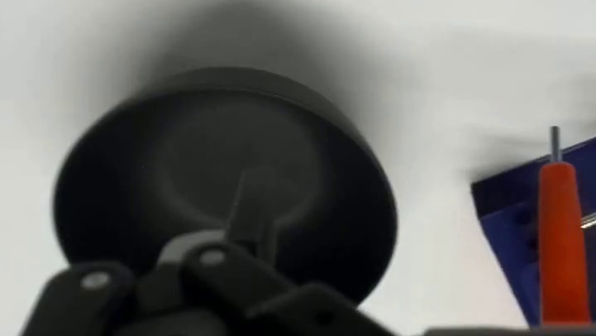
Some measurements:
Prompt: what is distance of the point at (388, 16) to the camera
Response: Approx. 12.2 inches.

Prompt: Which is the more distant of the point at (88, 228) and the point at (91, 333)?
Response: The point at (88, 228).

Prompt: Please verify whether the lens is less than 30 inches from the point at (376, 77).
Response: Yes.

Prompt: From this vantage point, how far off is the point at (535, 145)?
Response: Approx. 13.2 inches.

Prompt: Please tell me the depth of the point at (78, 247) as seen from the camera.
Response: Approx. 12.5 inches.

